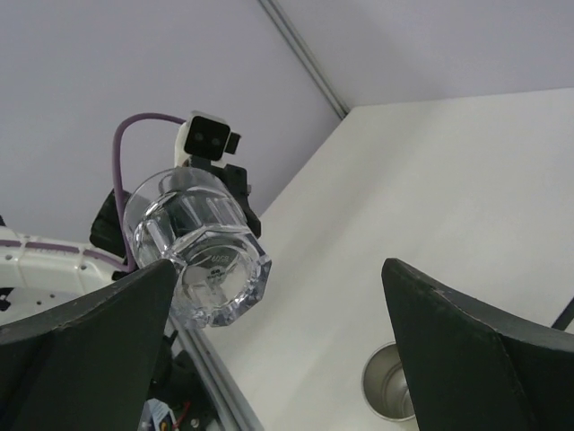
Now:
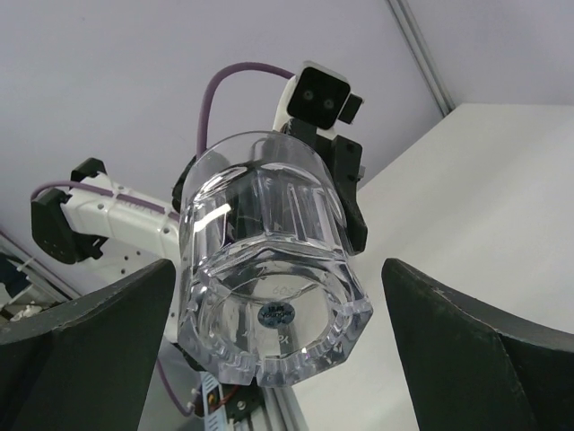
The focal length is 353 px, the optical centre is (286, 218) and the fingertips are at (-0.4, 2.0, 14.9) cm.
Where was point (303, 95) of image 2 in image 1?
[195, 137]
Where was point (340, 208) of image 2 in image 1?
[241, 211]
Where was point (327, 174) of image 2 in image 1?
[228, 190]
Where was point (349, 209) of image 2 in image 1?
[246, 212]
